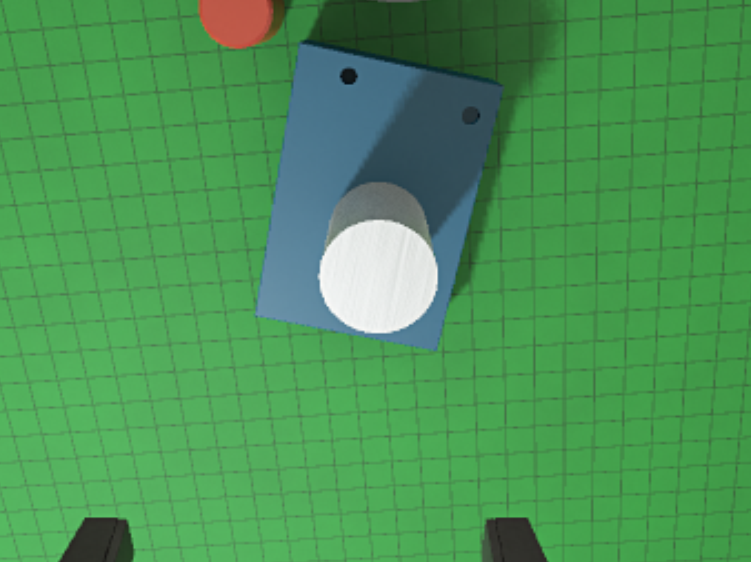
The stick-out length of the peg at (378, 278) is 6.8 cm.
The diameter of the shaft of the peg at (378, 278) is 4.2 cm.
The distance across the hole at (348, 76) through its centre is 0.7 cm.
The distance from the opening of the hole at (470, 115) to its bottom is 0.6 cm.
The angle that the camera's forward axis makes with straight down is 18°.
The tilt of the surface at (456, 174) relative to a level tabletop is 0°.
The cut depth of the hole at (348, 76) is 1.3 cm.
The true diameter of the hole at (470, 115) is 0.7 cm.
